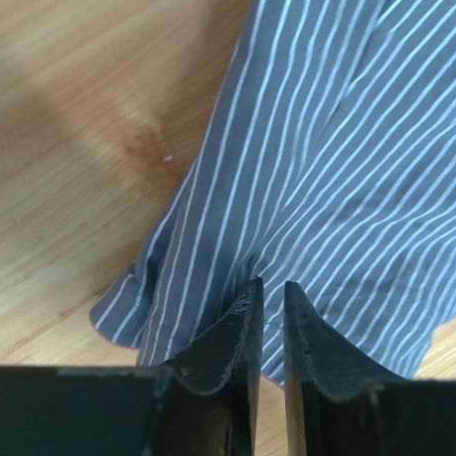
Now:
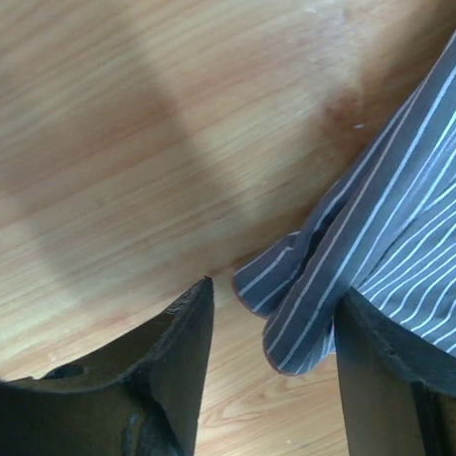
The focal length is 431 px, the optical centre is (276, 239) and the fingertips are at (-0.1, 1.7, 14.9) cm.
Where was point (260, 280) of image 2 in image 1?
[110, 311]
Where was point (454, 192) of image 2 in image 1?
[299, 194]
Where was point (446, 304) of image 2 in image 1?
[322, 305]
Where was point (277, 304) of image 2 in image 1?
[137, 331]
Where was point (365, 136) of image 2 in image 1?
[178, 167]
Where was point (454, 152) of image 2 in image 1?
[279, 157]
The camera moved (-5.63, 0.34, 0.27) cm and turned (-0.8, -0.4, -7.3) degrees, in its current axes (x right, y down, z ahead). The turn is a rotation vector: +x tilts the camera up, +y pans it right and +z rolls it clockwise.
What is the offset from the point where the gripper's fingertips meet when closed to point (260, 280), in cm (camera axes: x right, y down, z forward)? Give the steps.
In image 1: (110, 311)
Lens distortion: small
Corrected for the turn = (110, 311) rotated by (0.8, 0.4, 7.3) degrees = (106, 283)
Shift in x = 106 - 260 = -154 px
Pixels from centre = 106 - 276 = -170 px
Depth = (focal length × move right - pixels from centre × move ahead) / shift = (431 × (-5.63) - (-170) × 0.27) / (-154) = (-2426.53 - (-45.9)) / (-154) = -2380.63 / (-154) = 15.5 cm
Right of the camera = (x - centre x) × depth / focal length = (260 - 276) × 15.5 / 431 = -0.6 cm
Down from the camera = (y - centre y) × depth / focal length = (280 - 239) × 15.5 / 431 = 1.5 cm
Offset = (right, down, depth) - fingertips = (-0.6, 1.5, 15.5) - (-0.1, 1.7, 14.9) = (-0.5, -0.2, 0.6) cm
If I closed now, would that point be between the fingertips? maybe
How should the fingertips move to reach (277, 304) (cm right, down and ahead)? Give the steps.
In image 1: (137, 331)
Lens distortion: small
Corrected for the turn = (137, 331) rotated by (0.8, 0.4, 7.3) degrees = (131, 306)
Shift in x = 131 - 277 = -146 px
Pixels from centre = 131 - 276 = -145 px
Depth = (focal length × move right - pixels from centre × move ahead) / shift = (431 × (-5.63) - (-145) × 0.27) / (-146) = (-2426.53 - (-39.15)) / (-146) = -2387.38 / (-146) = 16.4 cm
Right of the camera = (x - centre x) × depth / focal length = (277 - 276) × 16.4 / 431 = 0.0 cm
Down from the camera = (y - centre y) × depth / focal length = (304 - 239) × 16.4 / 431 = 2.5 cm
Offset = (right, down, depth) - fingertips = (0.0, 2.5, 16.4) - (-0.1, 1.7, 14.9) = (0.1, 0.8, 1.5) cm
If I closed now, would that point be between the fingertips? maybe
